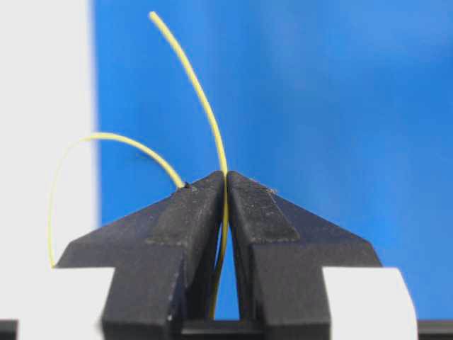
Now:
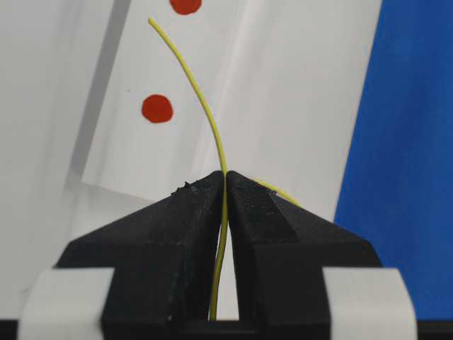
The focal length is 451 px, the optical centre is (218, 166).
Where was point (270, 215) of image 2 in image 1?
on the gripper
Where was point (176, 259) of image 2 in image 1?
on the gripper
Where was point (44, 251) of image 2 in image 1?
out of view
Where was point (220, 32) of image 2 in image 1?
out of view
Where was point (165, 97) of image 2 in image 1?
out of view
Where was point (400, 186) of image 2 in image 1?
[174, 127]
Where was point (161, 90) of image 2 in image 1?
out of view
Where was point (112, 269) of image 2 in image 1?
on the gripper
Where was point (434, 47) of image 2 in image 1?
out of view
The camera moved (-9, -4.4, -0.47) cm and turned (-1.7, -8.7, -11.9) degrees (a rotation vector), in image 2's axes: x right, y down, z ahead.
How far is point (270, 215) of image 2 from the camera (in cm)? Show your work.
In image 1: it moves with the camera, so can't triangulate
Depth ~ 10.0 cm
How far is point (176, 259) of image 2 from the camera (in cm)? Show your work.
In image 1: it moves with the camera, so can't triangulate
Depth ~ 7.2 cm
